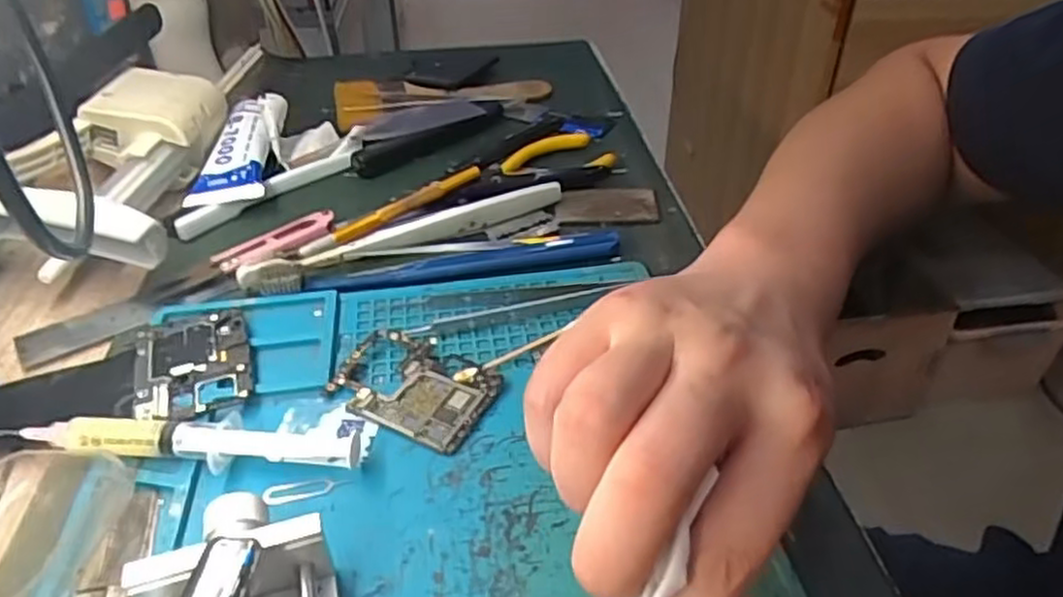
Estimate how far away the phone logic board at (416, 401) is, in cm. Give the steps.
Edges: (349, 354), (479, 421)
Real size ≈ 6.3 cm
Apparent size = √((479 − 349)² + (421 − 354)²) = 146 px
Focal length ≈ 730 px
Depth = focal length × real size / apparent size = 730 × 6.3 / 146 = 31.5 cm
